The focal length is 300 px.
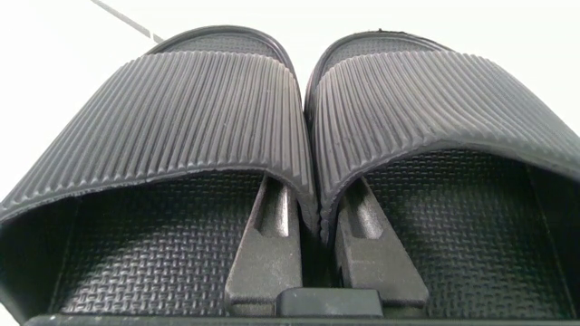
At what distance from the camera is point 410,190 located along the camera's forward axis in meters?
0.103

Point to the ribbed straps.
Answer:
(208,108)
